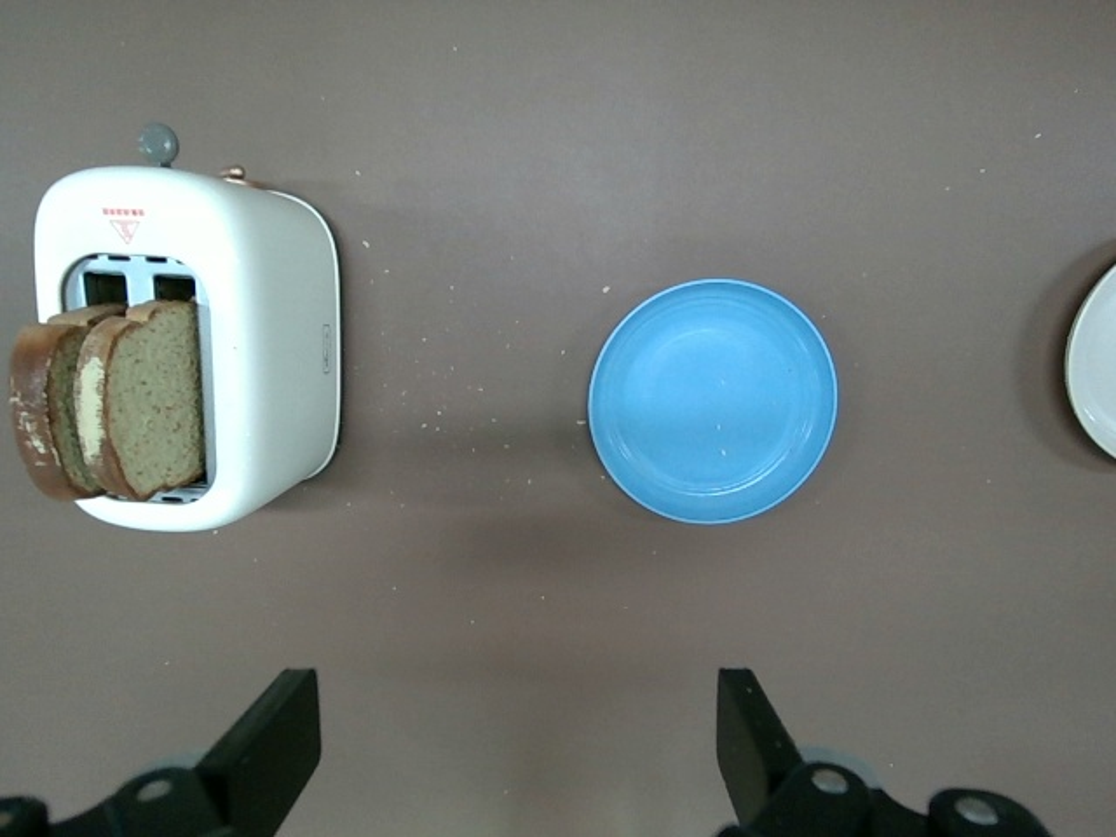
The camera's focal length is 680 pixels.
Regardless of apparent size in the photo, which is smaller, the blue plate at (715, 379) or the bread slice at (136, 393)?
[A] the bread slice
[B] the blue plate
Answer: A
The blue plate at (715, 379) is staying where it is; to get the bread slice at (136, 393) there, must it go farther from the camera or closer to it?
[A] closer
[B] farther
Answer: B
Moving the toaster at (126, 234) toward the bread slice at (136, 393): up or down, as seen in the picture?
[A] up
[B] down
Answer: B
